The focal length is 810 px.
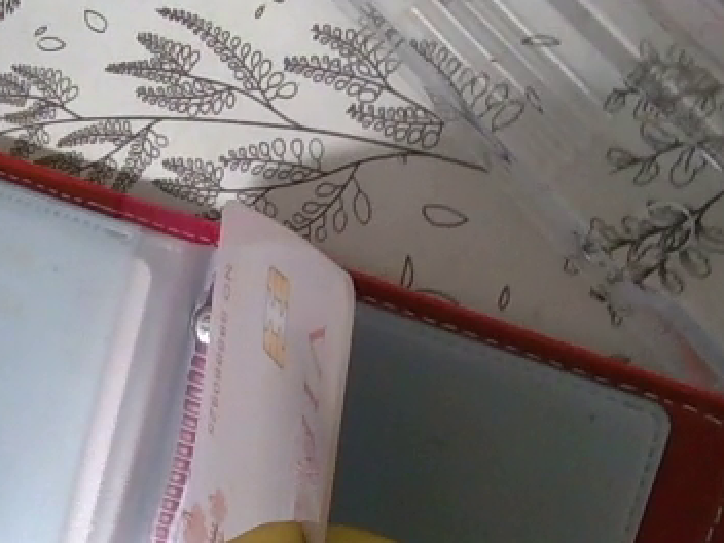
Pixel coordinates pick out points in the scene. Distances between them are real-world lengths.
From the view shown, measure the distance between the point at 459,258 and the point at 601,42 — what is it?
1.37 inches

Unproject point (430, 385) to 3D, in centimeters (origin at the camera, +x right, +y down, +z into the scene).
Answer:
(0.9, 1.6, 11.1)

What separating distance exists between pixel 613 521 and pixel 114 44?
0.107 meters

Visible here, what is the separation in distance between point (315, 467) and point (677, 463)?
49mm

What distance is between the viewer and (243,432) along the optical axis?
107 mm

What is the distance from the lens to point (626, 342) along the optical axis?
0.360 feet

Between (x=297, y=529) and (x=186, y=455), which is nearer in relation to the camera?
(x=297, y=529)

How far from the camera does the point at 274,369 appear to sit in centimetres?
9.9

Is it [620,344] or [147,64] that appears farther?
[147,64]

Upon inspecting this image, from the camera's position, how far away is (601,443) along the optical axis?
4.14 inches

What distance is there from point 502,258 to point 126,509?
7.2 centimetres

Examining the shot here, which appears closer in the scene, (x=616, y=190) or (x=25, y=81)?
(x=616, y=190)

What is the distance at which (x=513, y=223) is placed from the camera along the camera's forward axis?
0.374 feet

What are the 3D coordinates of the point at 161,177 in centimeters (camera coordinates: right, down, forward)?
(-3.4, -1.6, 13.2)

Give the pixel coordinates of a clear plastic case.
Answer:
(624, 33)

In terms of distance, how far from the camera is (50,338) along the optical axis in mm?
128

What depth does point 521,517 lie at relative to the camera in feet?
0.354

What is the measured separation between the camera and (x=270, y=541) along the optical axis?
0.085 metres
